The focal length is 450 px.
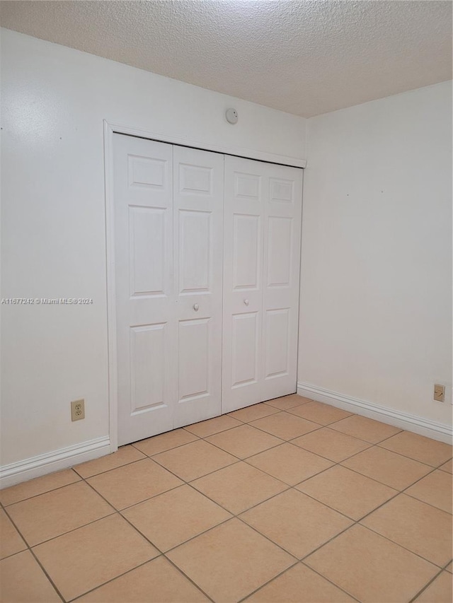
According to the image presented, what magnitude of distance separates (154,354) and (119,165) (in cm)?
123

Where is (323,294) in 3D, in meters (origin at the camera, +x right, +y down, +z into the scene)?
(0.81, -0.06, 3.74)

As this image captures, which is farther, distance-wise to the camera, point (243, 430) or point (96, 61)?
point (243, 430)

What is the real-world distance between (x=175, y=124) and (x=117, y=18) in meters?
0.86

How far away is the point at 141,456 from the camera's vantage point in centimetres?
279

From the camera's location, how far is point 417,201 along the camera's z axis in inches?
121

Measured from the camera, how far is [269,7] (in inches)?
79.7

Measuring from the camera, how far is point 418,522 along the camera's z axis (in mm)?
2150

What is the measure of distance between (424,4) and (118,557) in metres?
2.74

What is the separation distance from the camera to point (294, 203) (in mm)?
3789

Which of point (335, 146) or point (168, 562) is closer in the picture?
point (168, 562)

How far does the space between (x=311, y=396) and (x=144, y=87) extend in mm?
2709

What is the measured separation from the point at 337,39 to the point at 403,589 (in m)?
2.54

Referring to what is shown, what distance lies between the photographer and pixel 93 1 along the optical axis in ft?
6.51

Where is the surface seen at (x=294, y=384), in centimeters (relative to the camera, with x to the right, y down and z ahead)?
(60, 74, 401)

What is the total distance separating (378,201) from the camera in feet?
10.8

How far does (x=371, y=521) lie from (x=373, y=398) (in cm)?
137

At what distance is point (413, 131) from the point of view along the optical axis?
3059mm

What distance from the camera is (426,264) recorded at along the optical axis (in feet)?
9.96

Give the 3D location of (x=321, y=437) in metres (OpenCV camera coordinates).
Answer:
(0.65, 0.93, 3.08)

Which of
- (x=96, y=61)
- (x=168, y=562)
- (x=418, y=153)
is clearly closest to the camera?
(x=168, y=562)

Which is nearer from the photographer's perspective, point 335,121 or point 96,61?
point 96,61

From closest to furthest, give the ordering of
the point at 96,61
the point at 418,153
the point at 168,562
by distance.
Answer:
the point at 168,562, the point at 96,61, the point at 418,153
